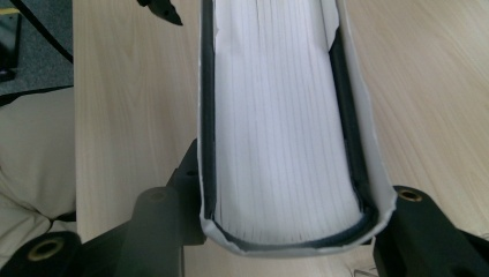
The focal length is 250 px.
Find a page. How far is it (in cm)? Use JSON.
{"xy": [287, 203], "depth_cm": 7.2}
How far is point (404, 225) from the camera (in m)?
0.061
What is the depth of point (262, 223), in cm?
7.1
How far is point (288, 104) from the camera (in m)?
0.079
